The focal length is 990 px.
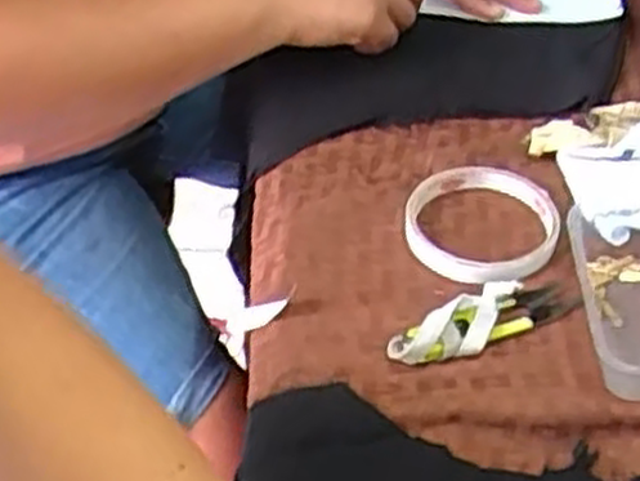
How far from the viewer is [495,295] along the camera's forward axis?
1.661ft

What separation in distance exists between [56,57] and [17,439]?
288 millimetres

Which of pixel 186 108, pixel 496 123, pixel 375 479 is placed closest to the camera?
pixel 375 479

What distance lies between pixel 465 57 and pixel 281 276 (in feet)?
0.82

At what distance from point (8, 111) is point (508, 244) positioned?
0.28 meters

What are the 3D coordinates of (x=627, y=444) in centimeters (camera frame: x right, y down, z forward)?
(14.7, 9.7, 45.9)

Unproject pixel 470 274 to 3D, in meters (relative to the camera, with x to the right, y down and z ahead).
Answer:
(0.080, 0.018, 0.522)

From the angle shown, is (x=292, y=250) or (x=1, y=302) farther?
(x=292, y=250)

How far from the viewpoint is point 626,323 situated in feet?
1.65

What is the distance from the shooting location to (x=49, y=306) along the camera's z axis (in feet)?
1.22

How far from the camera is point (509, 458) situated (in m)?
0.45

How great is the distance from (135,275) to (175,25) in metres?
0.23

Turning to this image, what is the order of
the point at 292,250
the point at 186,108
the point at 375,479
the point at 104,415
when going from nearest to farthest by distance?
the point at 104,415 < the point at 375,479 < the point at 292,250 < the point at 186,108

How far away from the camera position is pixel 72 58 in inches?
22.80

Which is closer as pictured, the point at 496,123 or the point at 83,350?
the point at 83,350

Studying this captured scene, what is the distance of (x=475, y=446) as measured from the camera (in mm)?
455

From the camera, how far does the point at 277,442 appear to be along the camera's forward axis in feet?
1.51

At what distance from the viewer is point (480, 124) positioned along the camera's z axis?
62.0 cm

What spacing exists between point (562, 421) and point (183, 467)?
200 millimetres

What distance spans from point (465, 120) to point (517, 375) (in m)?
0.20

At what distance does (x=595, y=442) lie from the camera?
45.9cm

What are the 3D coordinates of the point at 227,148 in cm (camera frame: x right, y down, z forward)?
(-8.3, -8.2, 93.0)
